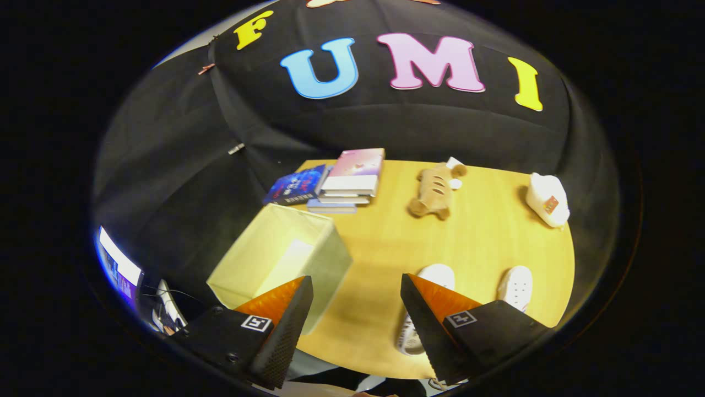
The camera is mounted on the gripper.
What margin of depth does pixel [393, 96] have over the plush toy at [435, 193] in mm? Looks like 95 millimeters.
What margin of depth does the wooden table at [486, 243] have over pixel [214, 278] in mm? Looks like 91 millimeters.
What margin of depth does pixel [396, 206] have over pixel [380, 312] in mm? Looks like 227 millimeters.
